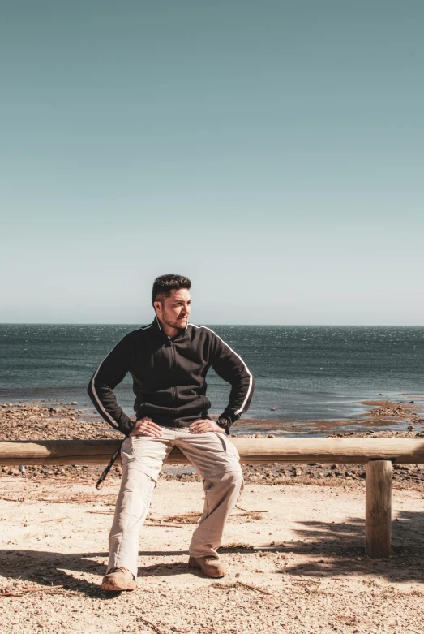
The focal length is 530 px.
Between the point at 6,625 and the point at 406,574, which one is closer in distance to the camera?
the point at 6,625

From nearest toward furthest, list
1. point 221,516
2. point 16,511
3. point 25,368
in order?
1. point 221,516
2. point 16,511
3. point 25,368

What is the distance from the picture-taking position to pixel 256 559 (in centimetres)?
434

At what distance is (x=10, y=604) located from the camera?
344cm

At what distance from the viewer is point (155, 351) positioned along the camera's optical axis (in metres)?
4.15

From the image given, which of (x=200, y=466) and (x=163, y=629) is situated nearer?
(x=163, y=629)

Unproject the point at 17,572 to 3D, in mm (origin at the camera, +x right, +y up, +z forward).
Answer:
(-1450, -1903, 3984)

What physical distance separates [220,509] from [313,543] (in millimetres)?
1468

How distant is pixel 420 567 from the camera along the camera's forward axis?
4.23m

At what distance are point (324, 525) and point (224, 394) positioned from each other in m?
22.9

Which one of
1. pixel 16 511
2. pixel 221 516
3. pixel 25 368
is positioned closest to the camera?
pixel 221 516

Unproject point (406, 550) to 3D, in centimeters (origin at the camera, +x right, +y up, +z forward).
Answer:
(168, -202, 462)

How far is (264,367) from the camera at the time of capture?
50.9 meters

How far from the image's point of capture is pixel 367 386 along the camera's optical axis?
3569 cm

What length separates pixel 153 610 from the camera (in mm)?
3396

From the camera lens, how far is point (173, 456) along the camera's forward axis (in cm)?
425

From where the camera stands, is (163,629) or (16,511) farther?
(16,511)

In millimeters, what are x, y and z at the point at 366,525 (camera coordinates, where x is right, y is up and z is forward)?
(1301, -1750, 4492)

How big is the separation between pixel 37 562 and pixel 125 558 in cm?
113

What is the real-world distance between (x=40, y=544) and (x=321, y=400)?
2372 centimetres

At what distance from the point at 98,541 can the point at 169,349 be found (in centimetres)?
198

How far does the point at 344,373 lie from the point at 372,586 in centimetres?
4256

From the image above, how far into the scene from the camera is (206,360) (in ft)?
14.0
